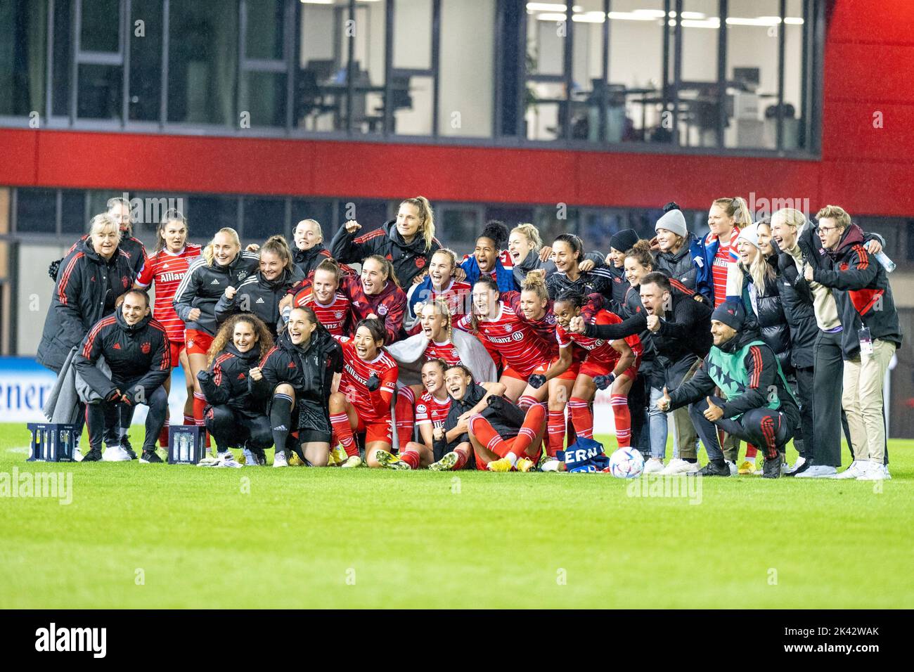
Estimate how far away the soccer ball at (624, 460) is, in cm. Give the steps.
Opposite edges: (608, 462), (644, 462)
True size ≈ 27.9 cm
Size in the image = 644 - 608 = 36 px
Focal length ≈ 1480 px
Depth = focal length · true size / size in the image = 1480 · 27.9 / 36 = 1147.0 cm
